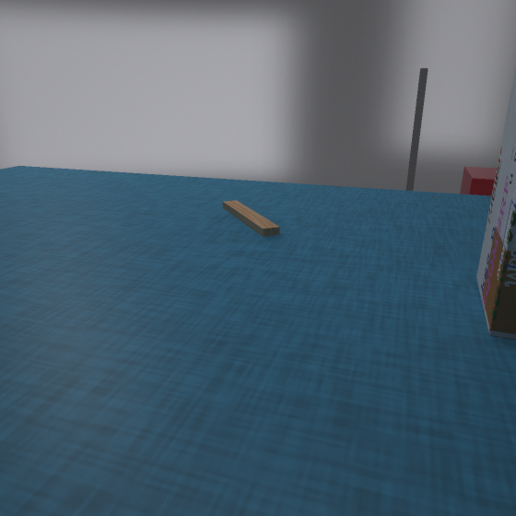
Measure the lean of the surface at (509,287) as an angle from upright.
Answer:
0°
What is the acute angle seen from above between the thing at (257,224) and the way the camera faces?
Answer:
22°
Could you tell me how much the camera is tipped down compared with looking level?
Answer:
20°
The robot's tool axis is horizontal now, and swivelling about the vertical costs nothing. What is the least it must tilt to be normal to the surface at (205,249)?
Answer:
90°
